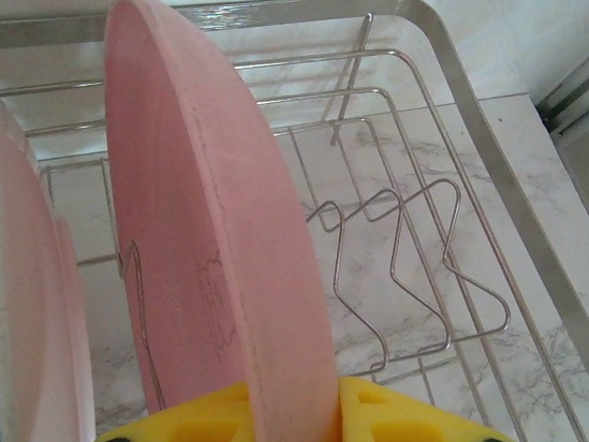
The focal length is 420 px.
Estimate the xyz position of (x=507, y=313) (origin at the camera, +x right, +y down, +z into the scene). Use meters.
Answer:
(0.149, 0.065, 0.287)

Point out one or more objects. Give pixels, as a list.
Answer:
- pink plate [208,241]

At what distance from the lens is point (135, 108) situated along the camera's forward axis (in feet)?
0.524

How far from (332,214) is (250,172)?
0.228 metres

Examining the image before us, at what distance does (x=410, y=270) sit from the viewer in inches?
11.40

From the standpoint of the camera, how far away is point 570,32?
11.82 inches

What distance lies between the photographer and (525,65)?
1.069 ft

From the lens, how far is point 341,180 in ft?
1.004

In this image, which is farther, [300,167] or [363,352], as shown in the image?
[300,167]

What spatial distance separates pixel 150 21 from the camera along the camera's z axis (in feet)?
0.273

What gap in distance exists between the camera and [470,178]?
32.6 cm

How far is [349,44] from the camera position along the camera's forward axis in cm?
25.0

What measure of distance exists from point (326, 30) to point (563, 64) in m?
0.228

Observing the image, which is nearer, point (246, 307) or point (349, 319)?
point (246, 307)

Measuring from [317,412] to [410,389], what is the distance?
218mm

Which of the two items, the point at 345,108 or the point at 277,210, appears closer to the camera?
the point at 277,210

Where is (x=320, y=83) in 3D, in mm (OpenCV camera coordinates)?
(17, -89, 276)

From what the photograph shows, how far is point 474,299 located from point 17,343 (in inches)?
10.95
